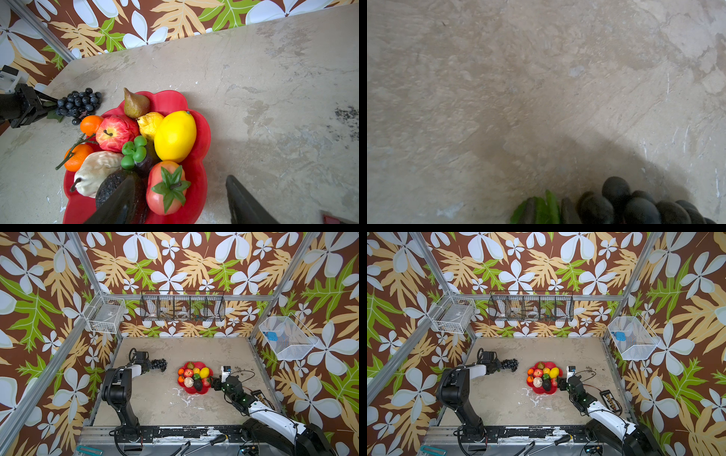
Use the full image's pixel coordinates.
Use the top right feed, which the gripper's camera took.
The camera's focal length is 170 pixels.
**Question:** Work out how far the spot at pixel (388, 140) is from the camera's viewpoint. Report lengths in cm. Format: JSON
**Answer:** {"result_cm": 9.1}

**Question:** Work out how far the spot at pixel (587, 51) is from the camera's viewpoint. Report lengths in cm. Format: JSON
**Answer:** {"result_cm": 13.9}

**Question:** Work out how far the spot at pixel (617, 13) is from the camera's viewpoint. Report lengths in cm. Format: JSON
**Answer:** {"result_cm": 15.5}

